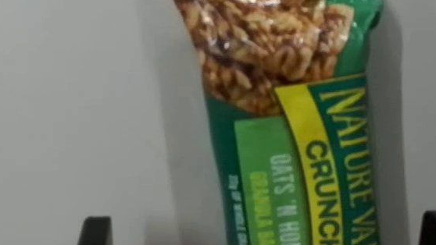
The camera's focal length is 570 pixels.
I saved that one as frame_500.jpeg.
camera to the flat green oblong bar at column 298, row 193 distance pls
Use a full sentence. The camera sees the flat green oblong bar at column 298, row 193 at a depth of 14.8 centimetres.
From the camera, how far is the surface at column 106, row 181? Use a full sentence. The range from the camera to the surface at column 106, row 181 is 16.7 centimetres.
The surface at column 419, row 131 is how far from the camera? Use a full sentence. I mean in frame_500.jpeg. The range from the camera to the surface at column 419, row 131 is 17.0 centimetres.
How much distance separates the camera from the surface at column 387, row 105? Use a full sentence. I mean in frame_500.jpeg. Seen from the camera, the surface at column 387, row 105 lies at a depth of 16.8 centimetres.
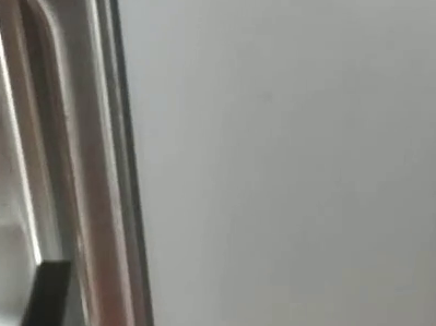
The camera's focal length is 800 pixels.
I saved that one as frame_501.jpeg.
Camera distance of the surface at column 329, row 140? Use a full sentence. The range from the camera to the surface at column 329, row 140 is 41.2 centimetres.
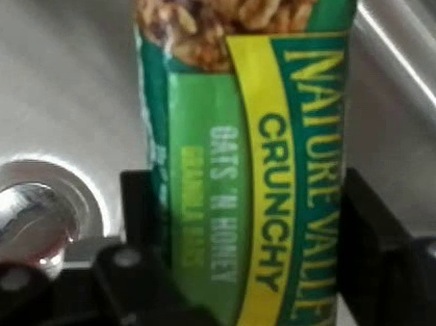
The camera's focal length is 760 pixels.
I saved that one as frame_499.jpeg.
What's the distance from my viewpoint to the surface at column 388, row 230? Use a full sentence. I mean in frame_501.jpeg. The distance from the camera to the surface at column 388, row 230 is 43.7 centimetres.
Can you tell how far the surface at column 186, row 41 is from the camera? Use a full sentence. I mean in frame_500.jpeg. The camera sees the surface at column 186, row 41 at a depth of 16.1 centimetres.
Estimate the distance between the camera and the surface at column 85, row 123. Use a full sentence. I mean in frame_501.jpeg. Looking through the camera, the surface at column 85, row 123 is about 39.0 centimetres away.
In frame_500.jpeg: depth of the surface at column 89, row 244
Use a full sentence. The surface at column 89, row 244 lies at roughly 13.4 centimetres from the camera.
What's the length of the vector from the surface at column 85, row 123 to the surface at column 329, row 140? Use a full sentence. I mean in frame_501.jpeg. The segment joining the surface at column 85, row 123 and the surface at column 329, row 140 has a length of 12.3 centimetres.
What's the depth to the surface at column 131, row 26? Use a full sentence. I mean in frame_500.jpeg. The surface at column 131, row 26 is at a depth of 15.9 centimetres.
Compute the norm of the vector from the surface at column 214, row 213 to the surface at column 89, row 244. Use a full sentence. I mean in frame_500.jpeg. In the real scene, the surface at column 214, row 213 and the surface at column 89, row 244 are separated by 4.8 centimetres, point to point.
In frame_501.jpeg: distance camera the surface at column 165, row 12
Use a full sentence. From the look of it, the surface at column 165, row 12 is 37.6 centimetres from the camera.
